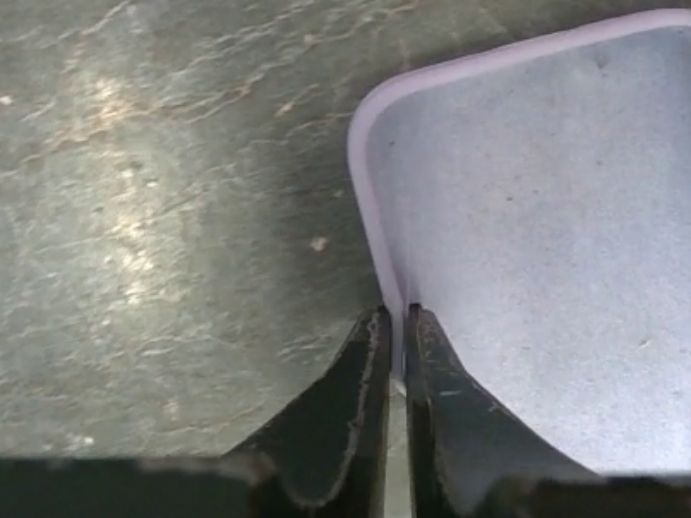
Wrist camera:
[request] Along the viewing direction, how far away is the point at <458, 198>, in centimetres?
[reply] ~14.8 cm.
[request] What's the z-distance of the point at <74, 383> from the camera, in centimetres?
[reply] ~15.6 cm.
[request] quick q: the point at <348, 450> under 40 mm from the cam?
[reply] No.
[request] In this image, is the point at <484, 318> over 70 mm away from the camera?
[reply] Yes.
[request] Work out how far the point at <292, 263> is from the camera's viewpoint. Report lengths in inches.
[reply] ~6.0 in.
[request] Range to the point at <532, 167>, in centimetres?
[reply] ~14.7 cm.
